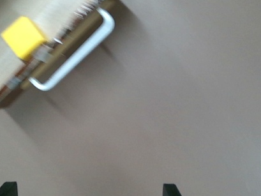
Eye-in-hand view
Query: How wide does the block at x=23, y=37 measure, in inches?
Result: Close to 2.1 inches.
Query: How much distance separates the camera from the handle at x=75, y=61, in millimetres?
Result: It's about 391 millimetres away.
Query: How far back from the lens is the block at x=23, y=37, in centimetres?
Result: Close to 38.7 centimetres.
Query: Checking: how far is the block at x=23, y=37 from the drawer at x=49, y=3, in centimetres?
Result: That's roughly 8.4 centimetres.
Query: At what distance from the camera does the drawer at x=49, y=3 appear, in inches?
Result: Its depth is about 16.6 inches.
